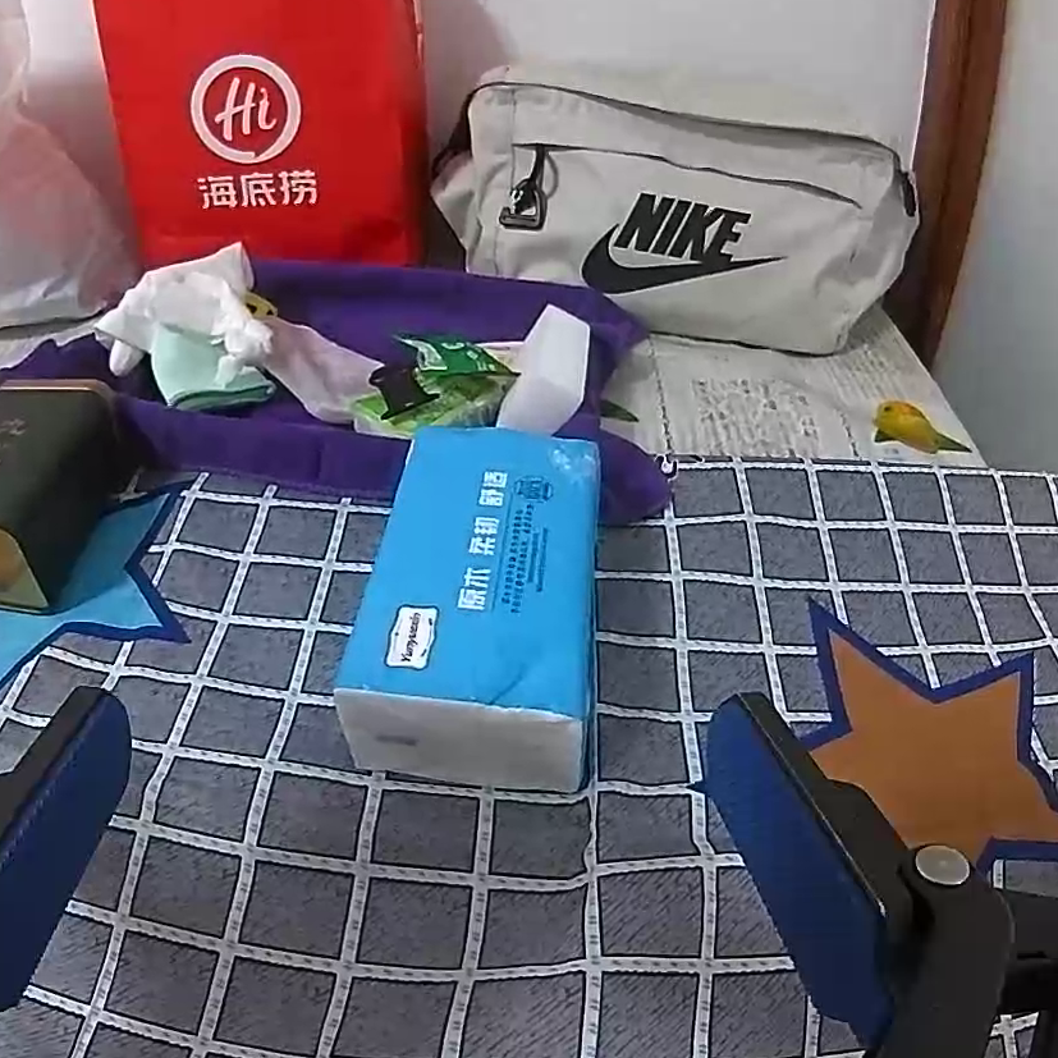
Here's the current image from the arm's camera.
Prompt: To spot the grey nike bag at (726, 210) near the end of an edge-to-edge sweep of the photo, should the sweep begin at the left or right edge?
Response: Left.

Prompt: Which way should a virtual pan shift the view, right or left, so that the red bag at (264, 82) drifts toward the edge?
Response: Right.

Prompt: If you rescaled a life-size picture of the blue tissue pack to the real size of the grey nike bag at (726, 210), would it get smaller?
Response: No.

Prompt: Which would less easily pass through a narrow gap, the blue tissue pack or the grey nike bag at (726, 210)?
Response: The grey nike bag.

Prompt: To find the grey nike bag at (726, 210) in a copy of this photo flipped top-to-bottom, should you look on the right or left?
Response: Right.

